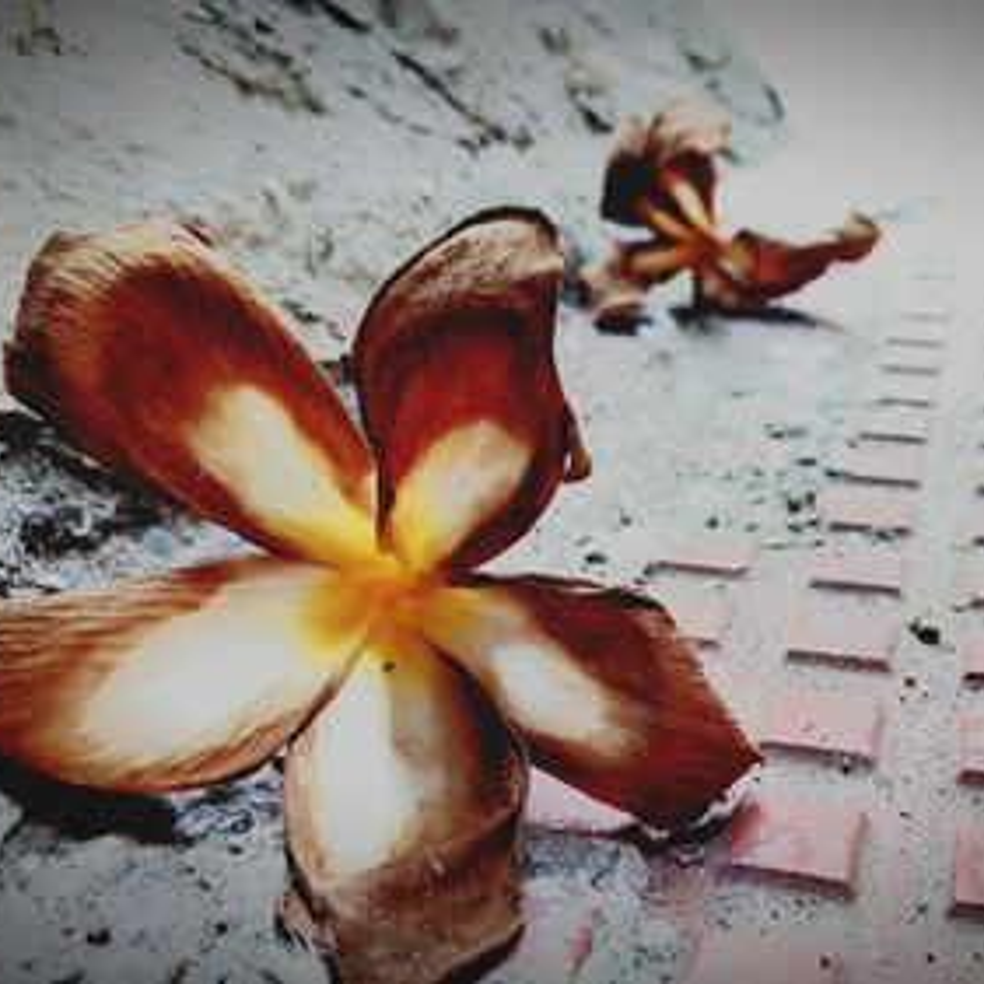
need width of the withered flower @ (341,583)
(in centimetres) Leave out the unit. 6.8
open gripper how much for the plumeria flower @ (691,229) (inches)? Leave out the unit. 1.8
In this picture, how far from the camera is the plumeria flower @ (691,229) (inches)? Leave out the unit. 10.2
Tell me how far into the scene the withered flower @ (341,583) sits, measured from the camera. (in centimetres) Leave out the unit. 12.7
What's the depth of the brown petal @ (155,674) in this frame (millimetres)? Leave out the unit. 117
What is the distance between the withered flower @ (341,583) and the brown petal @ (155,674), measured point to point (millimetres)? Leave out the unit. 18
